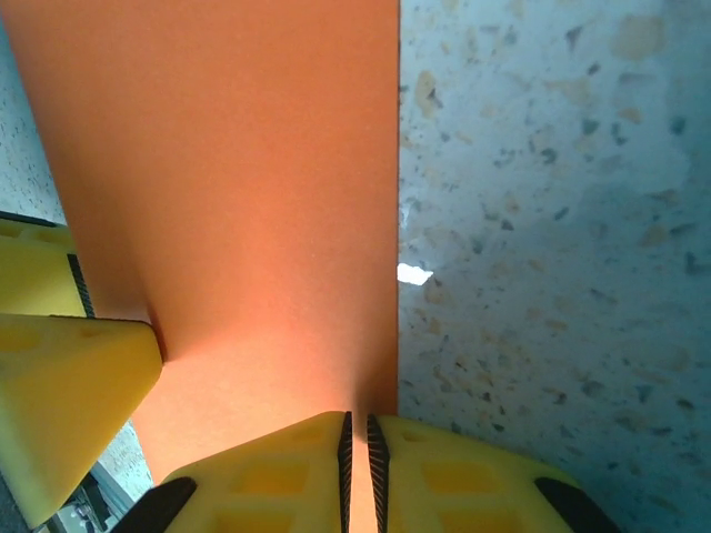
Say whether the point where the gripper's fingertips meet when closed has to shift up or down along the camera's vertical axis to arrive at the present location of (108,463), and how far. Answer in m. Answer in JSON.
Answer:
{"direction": "down", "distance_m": 0.103}

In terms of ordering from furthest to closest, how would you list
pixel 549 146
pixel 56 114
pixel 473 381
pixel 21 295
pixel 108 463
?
1. pixel 108 463
2. pixel 21 295
3. pixel 56 114
4. pixel 473 381
5. pixel 549 146

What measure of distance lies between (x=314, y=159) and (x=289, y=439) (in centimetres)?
4.8

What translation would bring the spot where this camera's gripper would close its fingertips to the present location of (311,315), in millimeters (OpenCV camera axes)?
(-10, -26, -7)

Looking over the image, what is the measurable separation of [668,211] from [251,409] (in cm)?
9.8

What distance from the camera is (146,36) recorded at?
0.261 feet

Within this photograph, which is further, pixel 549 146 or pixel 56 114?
pixel 56 114

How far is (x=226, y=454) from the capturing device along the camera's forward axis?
69mm

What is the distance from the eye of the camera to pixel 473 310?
0.07m

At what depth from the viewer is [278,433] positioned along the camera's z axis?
7.7 cm

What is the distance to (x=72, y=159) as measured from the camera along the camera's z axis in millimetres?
102

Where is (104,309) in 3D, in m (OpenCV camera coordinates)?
(-0.073, 0.011, 0.126)

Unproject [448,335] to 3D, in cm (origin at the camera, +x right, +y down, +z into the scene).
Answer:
(1.5, 1.1, 7.1)

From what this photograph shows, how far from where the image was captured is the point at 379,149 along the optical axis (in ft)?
0.21

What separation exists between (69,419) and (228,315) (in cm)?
3.6

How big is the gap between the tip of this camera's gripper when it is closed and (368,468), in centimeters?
1.1

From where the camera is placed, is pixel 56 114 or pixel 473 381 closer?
pixel 473 381

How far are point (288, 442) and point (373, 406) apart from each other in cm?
2.1

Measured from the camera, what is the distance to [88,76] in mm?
88

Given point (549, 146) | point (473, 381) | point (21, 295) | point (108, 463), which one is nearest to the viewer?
point (549, 146)

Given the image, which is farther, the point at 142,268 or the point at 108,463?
the point at 108,463

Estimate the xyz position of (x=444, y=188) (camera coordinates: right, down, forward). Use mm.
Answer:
(12, -12, 62)

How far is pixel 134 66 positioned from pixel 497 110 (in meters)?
0.07

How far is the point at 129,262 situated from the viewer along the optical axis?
11.1 cm

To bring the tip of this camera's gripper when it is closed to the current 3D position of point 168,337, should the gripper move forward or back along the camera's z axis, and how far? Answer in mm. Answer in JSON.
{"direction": "forward", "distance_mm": 23}

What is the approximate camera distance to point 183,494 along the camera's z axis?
58mm

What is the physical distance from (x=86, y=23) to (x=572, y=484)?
0.386 feet
